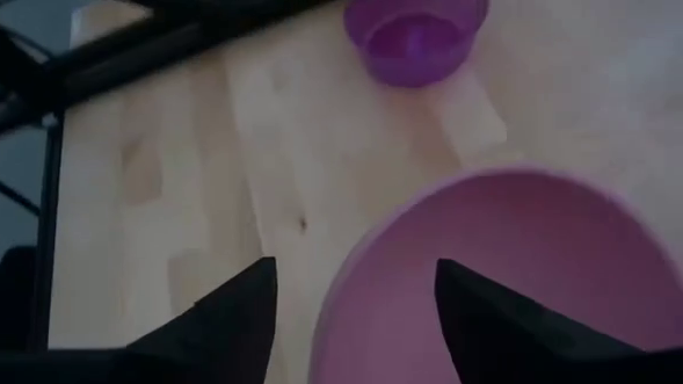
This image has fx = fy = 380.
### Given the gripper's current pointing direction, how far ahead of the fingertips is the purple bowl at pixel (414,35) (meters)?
about 0.297 meters

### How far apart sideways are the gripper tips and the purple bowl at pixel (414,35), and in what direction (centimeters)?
right: 8.4 centimeters

